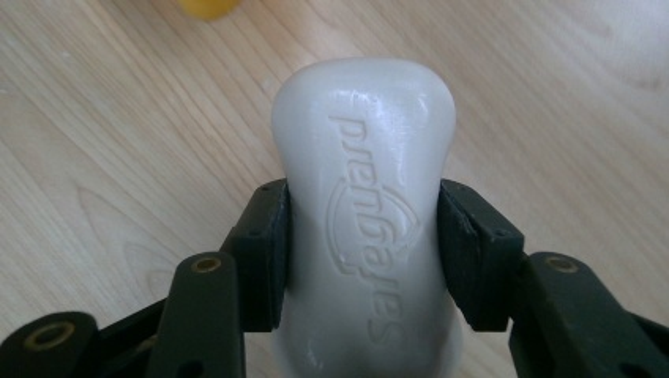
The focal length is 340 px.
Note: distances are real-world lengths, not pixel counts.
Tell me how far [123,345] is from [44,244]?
0.376 feet

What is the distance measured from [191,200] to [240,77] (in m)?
0.057

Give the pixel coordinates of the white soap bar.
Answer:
[363,213]

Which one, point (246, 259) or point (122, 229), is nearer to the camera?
point (246, 259)

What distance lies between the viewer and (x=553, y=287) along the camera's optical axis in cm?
6.1

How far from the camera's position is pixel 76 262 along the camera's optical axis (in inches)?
5.58

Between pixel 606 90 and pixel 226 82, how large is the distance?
0.555 feet

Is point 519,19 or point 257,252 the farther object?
point 519,19

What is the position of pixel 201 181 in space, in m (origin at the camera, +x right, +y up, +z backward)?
(-0.056, 0.003, -0.145)

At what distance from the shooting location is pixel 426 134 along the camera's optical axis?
0.084m

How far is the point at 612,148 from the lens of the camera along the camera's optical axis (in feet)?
0.496

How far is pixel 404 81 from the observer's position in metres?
0.083

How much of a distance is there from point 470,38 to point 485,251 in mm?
119

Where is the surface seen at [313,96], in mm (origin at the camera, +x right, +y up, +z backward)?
(-5, 22, -83)

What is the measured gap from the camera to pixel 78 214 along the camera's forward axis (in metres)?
0.143

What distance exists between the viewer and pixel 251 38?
0.492 feet

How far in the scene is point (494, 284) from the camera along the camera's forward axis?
0.071 meters
